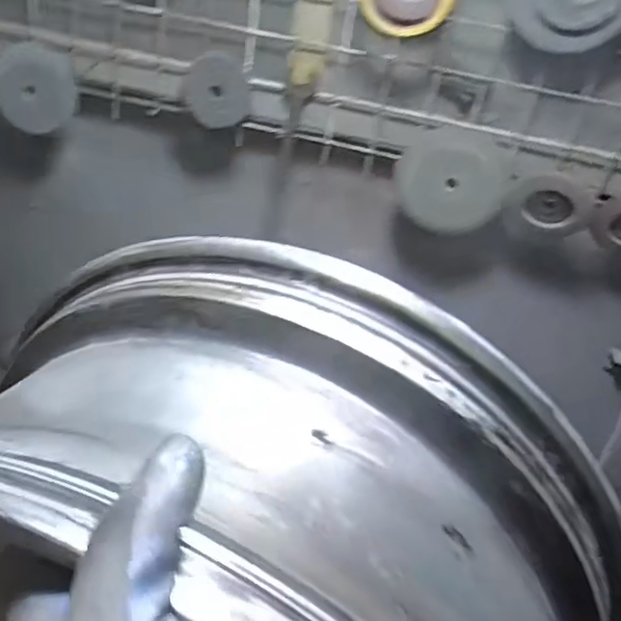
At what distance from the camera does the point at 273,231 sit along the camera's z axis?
0.840 m

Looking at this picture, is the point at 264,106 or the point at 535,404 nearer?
the point at 535,404

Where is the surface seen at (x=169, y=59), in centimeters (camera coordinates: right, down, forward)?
(-16.0, -28.4, 71.4)

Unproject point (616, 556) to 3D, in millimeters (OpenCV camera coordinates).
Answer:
(187, 150, 407)

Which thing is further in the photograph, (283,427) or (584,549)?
(584,549)

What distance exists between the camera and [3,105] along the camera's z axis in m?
0.749

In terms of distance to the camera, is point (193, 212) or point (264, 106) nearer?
point (264, 106)

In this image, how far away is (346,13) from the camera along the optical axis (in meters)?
0.669

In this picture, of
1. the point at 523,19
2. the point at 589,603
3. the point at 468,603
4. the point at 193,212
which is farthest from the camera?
the point at 193,212

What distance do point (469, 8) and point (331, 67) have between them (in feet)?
0.506

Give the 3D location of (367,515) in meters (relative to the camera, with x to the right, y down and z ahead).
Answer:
(0.026, 0.093, 0.299)

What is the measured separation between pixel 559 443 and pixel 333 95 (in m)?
0.473

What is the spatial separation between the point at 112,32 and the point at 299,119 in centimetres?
23.5

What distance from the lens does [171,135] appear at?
0.789 metres

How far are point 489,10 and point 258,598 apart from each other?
0.620 meters

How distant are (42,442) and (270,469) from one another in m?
0.105

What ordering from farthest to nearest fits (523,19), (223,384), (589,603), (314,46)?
(314,46), (523,19), (589,603), (223,384)

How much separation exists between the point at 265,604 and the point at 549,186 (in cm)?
59.8

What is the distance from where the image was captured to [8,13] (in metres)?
0.721

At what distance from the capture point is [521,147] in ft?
2.285

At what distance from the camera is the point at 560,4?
1.963ft

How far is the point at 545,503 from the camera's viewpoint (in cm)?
36.5

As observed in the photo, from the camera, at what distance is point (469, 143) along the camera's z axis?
2.331ft
